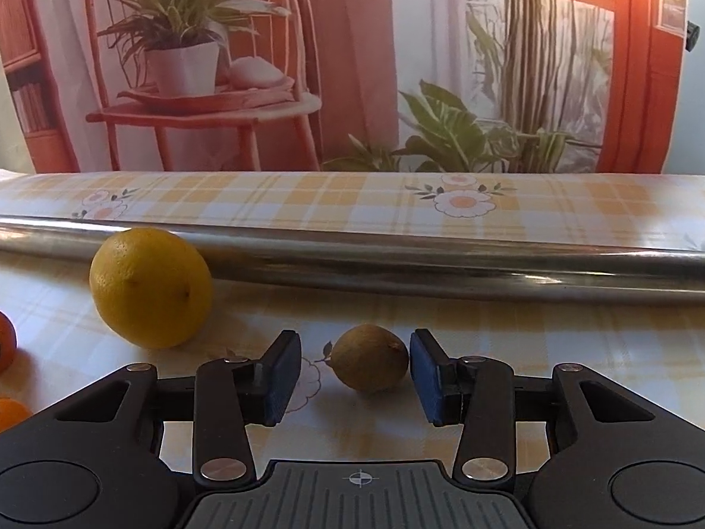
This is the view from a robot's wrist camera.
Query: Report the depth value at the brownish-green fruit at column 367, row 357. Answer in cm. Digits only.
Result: 15.5
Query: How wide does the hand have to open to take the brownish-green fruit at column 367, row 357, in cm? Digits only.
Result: 2.7
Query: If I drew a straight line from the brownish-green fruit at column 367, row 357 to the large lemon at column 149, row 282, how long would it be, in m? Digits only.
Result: 0.091
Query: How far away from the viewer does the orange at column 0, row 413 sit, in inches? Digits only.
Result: 4.8
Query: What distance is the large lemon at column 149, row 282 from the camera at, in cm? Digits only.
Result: 16.5
